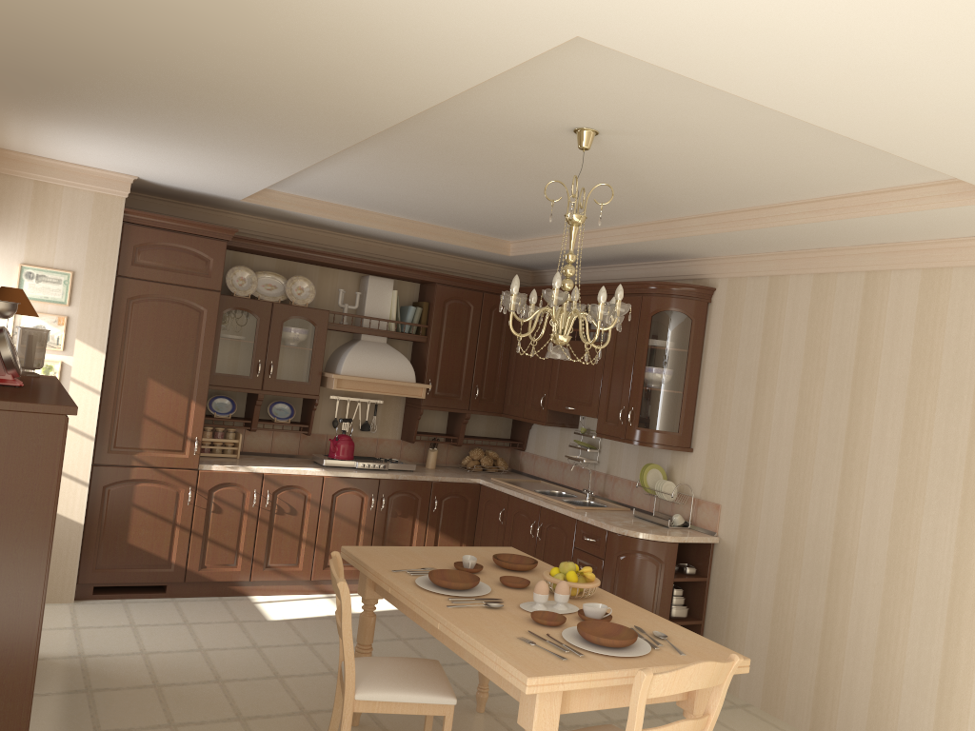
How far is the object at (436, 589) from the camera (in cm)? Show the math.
Edges: (415, 583), (490, 592)
True size ≈ 29.6 cm
Size in pixels = √((490 − 415)² + (592 − 583)²) = 76 px
Focal length ≈ 840 px
Distance from the camera = focal length × true size / size in pixels = 840 × 29.6 / 76 = 327.2 cm
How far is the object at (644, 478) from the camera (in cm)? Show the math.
Edges: (650, 463), (649, 493)
True size ≈ 19.2 cm
Size in pixels = √((650 − 649)² + (493 − 463)²) = 30 px
Distance from the camera = focal length × true size / size in pixels = 840 × 19.2 / 30 = 537.6 cm
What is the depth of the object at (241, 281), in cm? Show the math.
Edges: (225, 281), (257, 281)
True size ≈ 21.4 cm
Size in pixels = 257 − 225 = 32 px
Distance from the camera = focal length × true size / size in pixels = 840 × 21.4 / 32 = 561.8 cm
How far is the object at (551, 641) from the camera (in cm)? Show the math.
Edges: (529, 631), (569, 651)
True size ≈ 14.4 cm
Size in pixels = √((569 − 529)² + (651 − 631)²) = 45 px
Distance from the camera = focal length × true size / size in pixels = 840 × 14.4 / 45 = 268.8 cm
